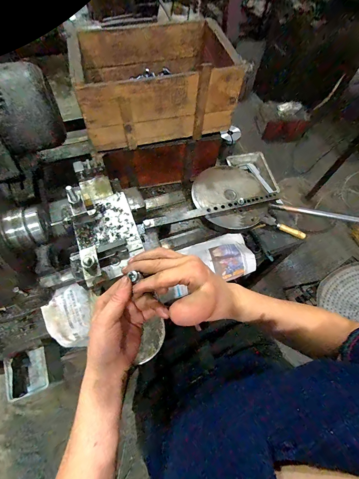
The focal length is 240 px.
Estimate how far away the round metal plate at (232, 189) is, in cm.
58.4
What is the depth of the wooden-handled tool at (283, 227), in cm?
69.6
